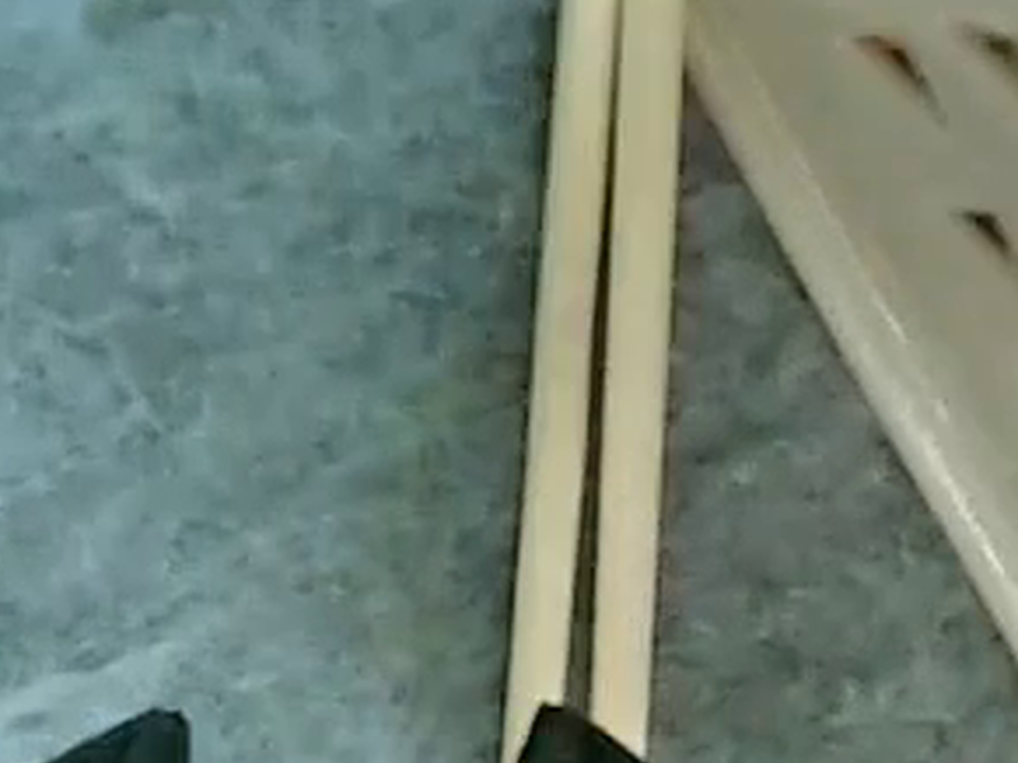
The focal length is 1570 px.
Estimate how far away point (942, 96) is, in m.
0.12
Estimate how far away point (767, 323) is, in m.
0.16
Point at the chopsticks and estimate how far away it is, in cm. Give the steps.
Pixel: (617, 141)
Endpoints: (540, 256), (673, 265)
Apparent size = sqrt((673 - 540)**2 + (265 - 256)**2) = 133 px
Actual size ~ 1.3 cm
Distance from the camera = focal length * actual size / apparent size = 1570 * 1.3 / 133 = 15.3 cm
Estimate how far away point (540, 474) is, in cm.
15.4
